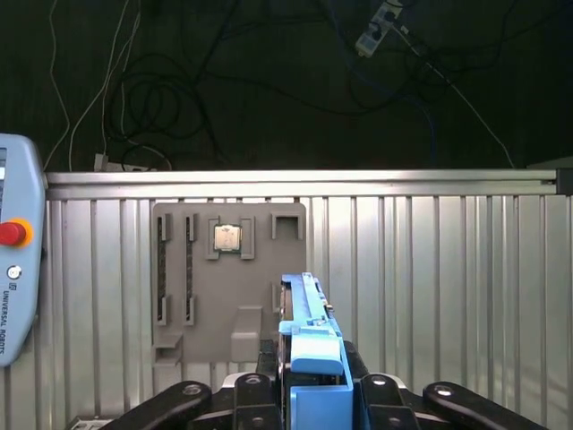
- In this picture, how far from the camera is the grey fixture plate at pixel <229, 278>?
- Approximately 47.9 cm.
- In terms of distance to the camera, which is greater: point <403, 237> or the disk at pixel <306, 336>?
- Point <403, 237>.
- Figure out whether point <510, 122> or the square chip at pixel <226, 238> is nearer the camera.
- The square chip at pixel <226, 238>.
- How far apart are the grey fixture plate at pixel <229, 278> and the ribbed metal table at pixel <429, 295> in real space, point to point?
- Approximately 28.3 cm.
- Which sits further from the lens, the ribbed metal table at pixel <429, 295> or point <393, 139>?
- Point <393, 139>.
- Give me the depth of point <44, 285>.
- Approximately 47.4 cm.
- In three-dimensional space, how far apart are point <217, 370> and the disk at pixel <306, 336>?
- Approximately 40.4 cm.
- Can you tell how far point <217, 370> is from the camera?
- Approximately 48.7 cm.
